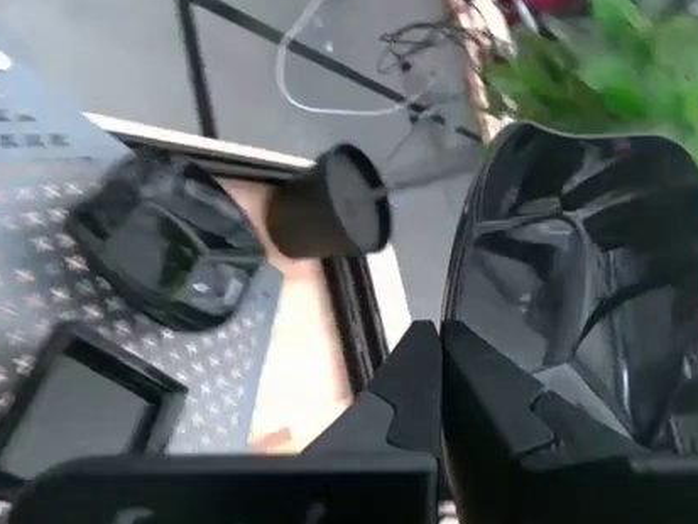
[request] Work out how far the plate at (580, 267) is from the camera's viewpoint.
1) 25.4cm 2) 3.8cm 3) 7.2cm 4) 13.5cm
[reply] 4
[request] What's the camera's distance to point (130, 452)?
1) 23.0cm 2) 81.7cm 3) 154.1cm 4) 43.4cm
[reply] 1
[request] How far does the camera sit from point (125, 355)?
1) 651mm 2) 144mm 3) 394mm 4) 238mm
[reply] 4
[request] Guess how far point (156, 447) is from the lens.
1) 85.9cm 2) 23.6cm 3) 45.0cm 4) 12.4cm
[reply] 2
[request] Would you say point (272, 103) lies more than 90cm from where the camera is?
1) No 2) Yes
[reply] 2
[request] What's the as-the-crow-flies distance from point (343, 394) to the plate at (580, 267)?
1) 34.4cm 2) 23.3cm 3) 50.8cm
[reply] 3
